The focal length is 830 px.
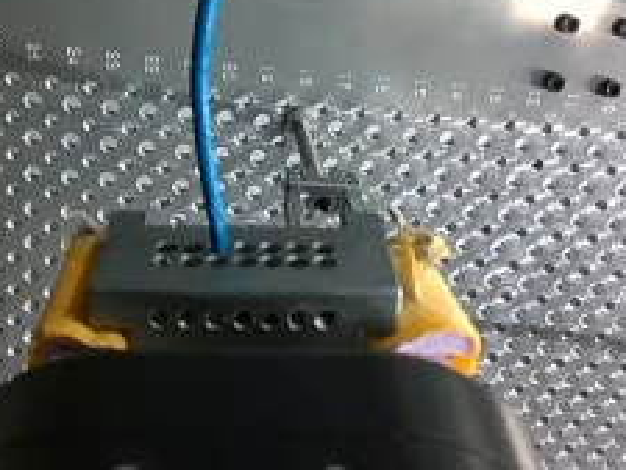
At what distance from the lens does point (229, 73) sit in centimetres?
42.6

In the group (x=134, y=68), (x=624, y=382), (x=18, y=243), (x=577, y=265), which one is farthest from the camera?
(x=624, y=382)

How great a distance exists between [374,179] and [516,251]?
94mm

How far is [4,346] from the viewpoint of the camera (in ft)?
1.564

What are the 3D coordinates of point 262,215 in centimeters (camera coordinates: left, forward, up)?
(2.8, 46.1, 1.1)

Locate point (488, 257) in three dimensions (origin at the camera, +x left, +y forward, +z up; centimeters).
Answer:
(-9.9, 48.3, -1.2)

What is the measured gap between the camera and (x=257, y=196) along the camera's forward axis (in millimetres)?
458

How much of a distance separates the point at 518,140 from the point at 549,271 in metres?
0.082

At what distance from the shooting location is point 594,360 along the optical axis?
51.8 centimetres

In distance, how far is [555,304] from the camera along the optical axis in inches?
19.66

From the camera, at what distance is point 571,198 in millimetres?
473

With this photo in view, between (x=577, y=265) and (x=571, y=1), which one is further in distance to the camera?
(x=577, y=265)

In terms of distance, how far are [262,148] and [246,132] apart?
1.3 cm

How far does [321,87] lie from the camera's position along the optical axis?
434 millimetres

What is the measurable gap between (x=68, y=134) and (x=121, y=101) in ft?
0.113

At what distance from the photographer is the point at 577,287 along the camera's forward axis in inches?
19.54

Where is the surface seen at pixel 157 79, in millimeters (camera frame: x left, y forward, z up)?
(80, 423, 81)

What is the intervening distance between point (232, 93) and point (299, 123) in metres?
0.039

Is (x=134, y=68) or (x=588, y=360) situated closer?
(x=134, y=68)

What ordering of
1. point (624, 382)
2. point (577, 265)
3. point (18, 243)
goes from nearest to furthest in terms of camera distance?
point (18, 243), point (577, 265), point (624, 382)

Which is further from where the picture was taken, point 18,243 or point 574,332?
point 574,332

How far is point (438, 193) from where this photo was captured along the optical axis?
464mm

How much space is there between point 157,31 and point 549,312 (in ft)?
0.905
